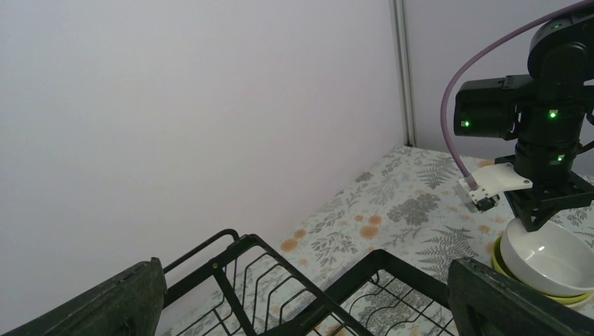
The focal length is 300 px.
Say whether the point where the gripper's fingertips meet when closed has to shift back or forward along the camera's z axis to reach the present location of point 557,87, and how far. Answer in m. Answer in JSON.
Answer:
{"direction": "forward", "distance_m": 0.211}

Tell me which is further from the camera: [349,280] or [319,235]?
[319,235]

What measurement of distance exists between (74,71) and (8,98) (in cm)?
7.7

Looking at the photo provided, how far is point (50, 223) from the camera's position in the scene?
41.2 centimetres

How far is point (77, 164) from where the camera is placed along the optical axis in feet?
1.371

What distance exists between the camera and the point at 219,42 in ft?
1.686

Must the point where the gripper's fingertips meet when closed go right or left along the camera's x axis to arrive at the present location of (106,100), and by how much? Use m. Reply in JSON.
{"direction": "left", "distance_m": 0.273}

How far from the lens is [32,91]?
0.372 meters

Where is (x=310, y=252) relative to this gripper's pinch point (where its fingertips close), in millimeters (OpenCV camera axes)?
(25, 148, 555)

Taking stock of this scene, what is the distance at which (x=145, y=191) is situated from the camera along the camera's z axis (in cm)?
48.5

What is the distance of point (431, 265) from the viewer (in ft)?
1.782

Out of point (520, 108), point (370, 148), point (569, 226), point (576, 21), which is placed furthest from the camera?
point (370, 148)

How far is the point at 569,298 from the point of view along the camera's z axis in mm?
376

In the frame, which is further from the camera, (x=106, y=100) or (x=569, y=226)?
(x=569, y=226)

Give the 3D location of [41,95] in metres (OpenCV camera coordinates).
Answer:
(-0.324, -0.090, 0.378)

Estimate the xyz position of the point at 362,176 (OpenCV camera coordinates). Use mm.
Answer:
(182, 25, 859)

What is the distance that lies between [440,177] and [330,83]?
1.197ft

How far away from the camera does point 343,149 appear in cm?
79.2

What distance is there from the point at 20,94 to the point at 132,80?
12.7 cm

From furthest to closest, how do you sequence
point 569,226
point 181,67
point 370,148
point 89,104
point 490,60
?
point 370,148
point 490,60
point 569,226
point 181,67
point 89,104

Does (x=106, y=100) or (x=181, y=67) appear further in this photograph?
(x=181, y=67)

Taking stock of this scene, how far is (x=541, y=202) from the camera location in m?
0.354

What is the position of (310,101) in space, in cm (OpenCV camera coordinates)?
(2.8, -14.7, 67.8)

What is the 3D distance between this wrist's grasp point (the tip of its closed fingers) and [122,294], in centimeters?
5.0

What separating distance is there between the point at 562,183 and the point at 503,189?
0.214 ft

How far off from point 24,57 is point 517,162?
62.3cm

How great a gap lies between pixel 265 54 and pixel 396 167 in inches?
19.17
